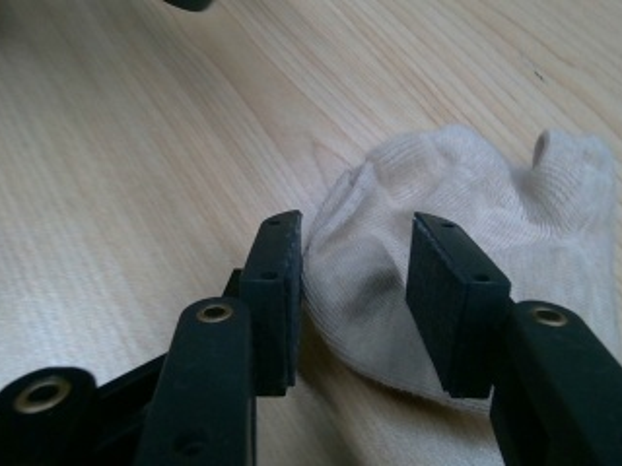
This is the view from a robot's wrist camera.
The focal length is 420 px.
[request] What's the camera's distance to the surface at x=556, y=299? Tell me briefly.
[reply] Roughly 3.7 inches.
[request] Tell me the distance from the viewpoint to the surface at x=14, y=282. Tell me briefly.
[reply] Approximately 4.4 inches.
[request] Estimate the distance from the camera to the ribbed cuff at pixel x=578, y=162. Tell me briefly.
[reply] Roughly 4.1 inches.
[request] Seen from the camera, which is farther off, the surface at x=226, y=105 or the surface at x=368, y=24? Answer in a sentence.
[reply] The surface at x=368, y=24 is farther.
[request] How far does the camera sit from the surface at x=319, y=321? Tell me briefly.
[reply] Maybe 3.7 inches.
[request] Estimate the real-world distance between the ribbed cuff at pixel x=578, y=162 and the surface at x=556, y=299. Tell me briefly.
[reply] Around 1.4 inches, point to point.
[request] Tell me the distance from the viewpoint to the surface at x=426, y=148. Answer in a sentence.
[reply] I'd estimate 4.3 inches.
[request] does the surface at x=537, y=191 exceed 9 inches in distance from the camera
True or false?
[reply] False.
